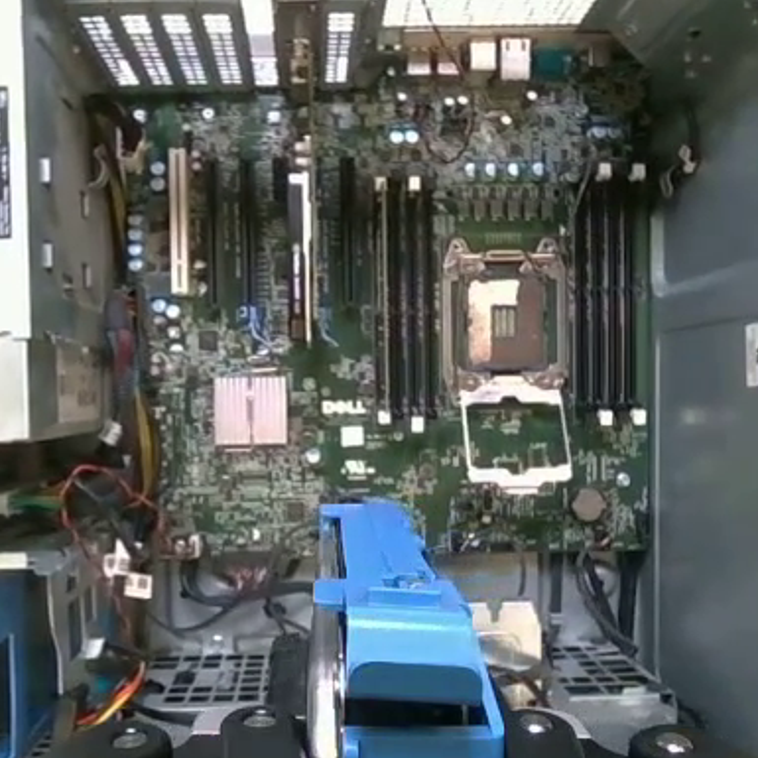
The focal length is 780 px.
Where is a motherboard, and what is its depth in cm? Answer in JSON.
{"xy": [426, 341], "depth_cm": 48.9}
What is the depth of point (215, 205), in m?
0.48
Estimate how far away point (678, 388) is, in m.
0.46
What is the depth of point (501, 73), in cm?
45.6
